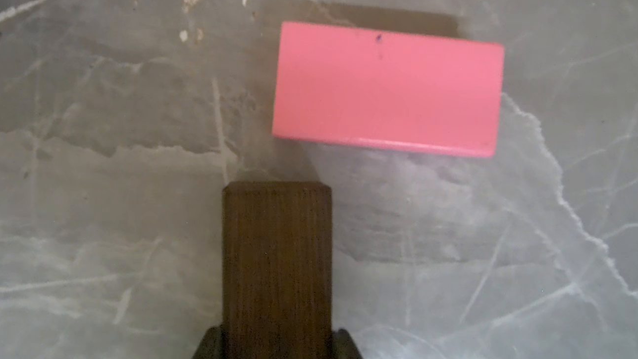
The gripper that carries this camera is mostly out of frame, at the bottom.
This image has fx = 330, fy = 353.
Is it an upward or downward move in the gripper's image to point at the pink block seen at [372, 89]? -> up
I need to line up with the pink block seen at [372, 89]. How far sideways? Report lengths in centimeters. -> 2.7 cm right
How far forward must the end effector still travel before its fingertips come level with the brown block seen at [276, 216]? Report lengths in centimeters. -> 0.9 cm
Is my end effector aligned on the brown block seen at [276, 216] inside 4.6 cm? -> yes
